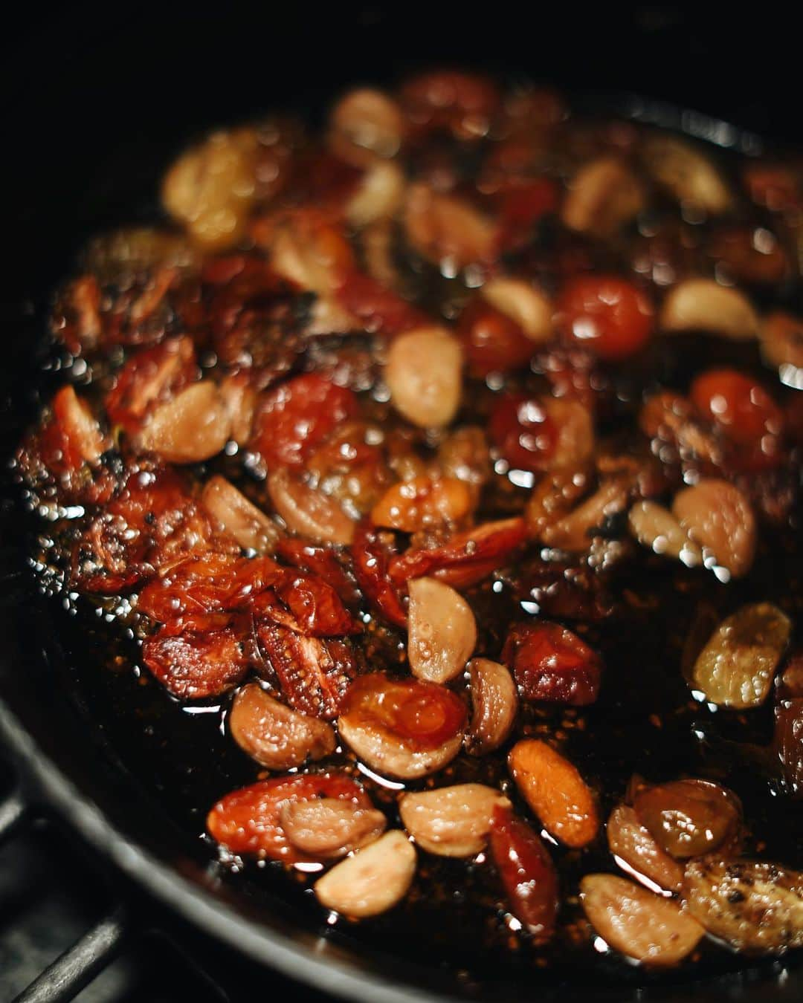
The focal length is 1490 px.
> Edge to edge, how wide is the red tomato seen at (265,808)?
20 millimeters wide.
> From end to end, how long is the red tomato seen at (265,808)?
About 35 millimeters, I think.
